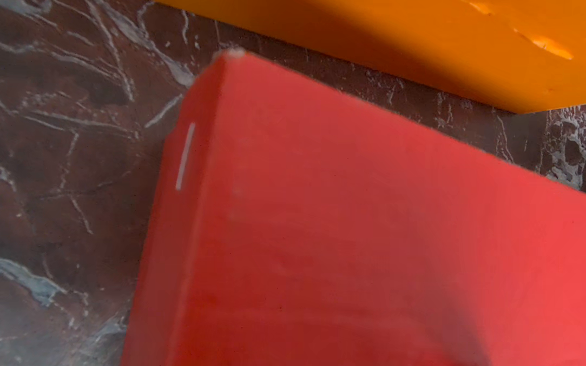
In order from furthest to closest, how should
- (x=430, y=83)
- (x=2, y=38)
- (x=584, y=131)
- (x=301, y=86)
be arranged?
(x=584, y=131) > (x=430, y=83) > (x=2, y=38) > (x=301, y=86)

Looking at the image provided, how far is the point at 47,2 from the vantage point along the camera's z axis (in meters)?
0.15

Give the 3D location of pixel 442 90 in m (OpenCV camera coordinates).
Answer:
(0.099, -0.056, 0.238)

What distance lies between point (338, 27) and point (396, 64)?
5.3cm

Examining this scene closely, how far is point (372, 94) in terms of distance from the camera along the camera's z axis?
21.7cm

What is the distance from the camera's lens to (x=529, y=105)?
0.25m

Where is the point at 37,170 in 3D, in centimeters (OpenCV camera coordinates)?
(-10.2, -0.5, 14.8)

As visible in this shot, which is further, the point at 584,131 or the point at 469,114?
the point at 584,131

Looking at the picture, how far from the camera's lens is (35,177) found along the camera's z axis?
0.15 metres

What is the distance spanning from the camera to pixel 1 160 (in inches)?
5.65

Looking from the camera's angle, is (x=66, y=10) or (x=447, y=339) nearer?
(x=447, y=339)

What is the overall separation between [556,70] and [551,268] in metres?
0.13

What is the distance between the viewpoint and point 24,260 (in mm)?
146

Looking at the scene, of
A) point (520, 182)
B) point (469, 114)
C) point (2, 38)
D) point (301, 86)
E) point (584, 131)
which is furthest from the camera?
point (584, 131)

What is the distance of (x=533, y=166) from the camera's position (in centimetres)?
28.4

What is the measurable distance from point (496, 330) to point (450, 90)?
178 millimetres

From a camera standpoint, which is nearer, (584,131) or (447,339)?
(447,339)

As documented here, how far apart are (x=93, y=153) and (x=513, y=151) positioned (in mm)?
278

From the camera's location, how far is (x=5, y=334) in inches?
5.65

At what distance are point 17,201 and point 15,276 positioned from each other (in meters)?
0.03

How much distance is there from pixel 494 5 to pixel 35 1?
0.575 feet

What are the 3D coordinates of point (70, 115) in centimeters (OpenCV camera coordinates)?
(-9.1, -2.5, 15.3)

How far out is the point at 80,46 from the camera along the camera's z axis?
15.5 cm
